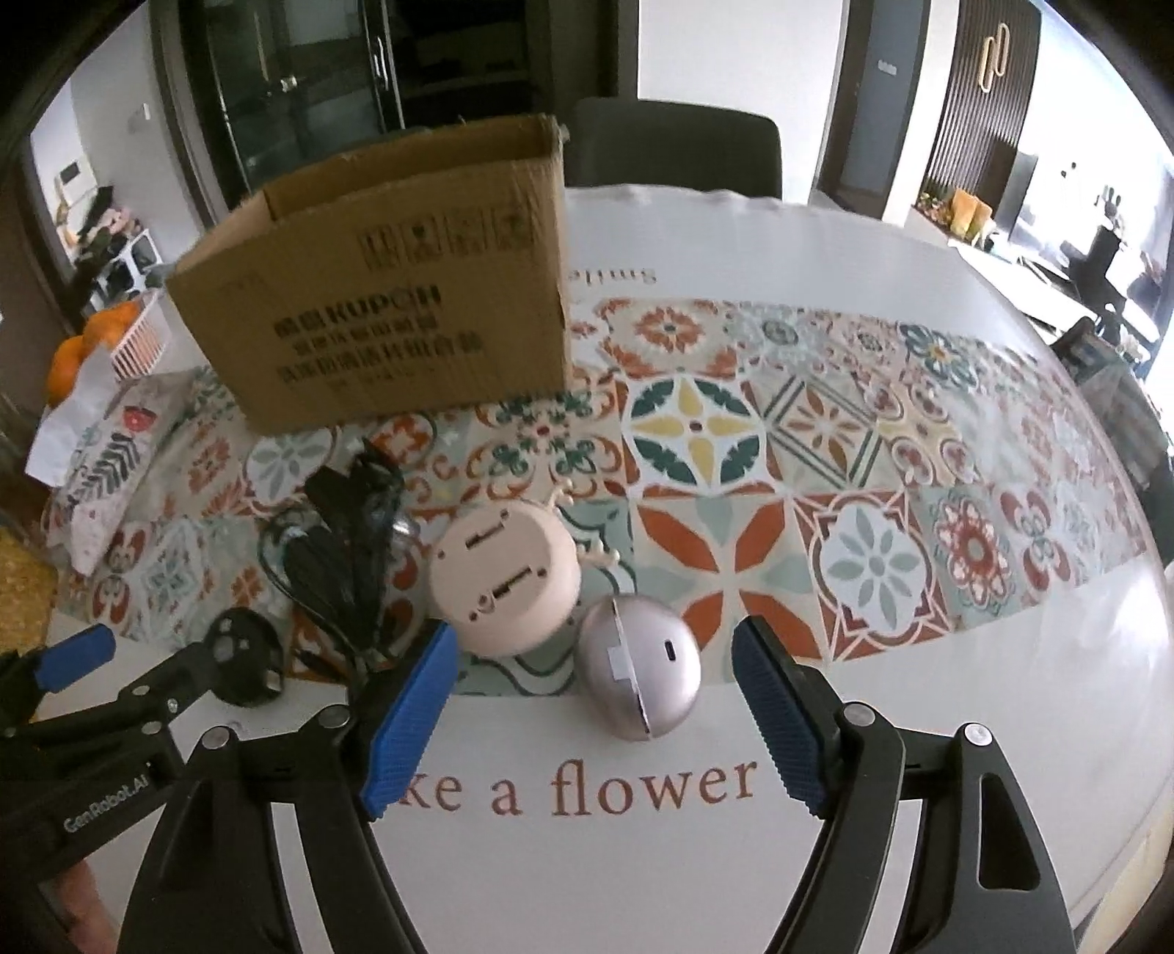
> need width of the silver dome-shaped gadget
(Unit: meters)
approximately 0.049 m
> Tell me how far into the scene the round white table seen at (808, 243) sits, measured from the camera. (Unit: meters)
approximately 0.420 m
